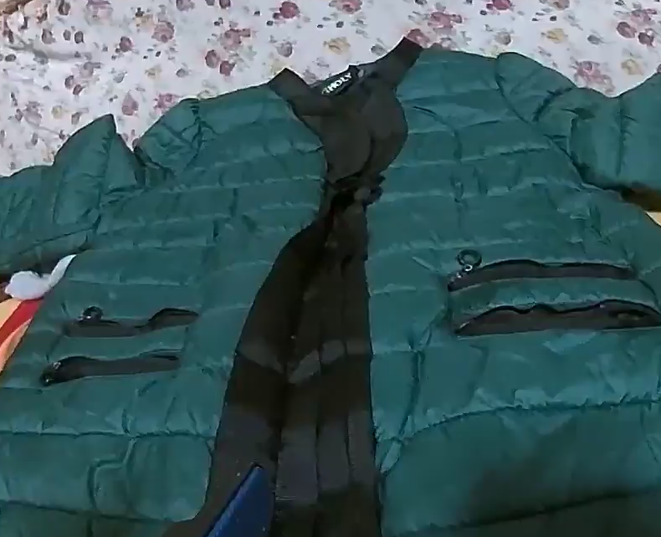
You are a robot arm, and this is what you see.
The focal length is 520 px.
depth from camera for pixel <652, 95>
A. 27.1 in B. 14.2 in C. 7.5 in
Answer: B. 14.2 in
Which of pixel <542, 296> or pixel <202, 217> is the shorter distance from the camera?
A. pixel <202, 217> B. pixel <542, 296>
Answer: B. pixel <542, 296>
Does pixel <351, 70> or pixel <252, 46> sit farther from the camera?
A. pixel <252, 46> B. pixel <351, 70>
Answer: A. pixel <252, 46>
